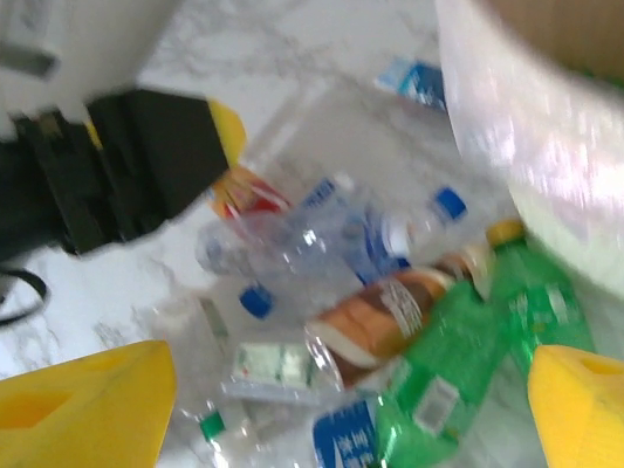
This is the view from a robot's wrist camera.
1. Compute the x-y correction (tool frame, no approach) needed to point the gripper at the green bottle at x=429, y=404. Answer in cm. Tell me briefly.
4.8 centimeters right and 17.2 centimeters down, then it's aligned.
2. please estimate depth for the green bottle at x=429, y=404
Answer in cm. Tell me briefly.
29.1 centimeters, roughly.
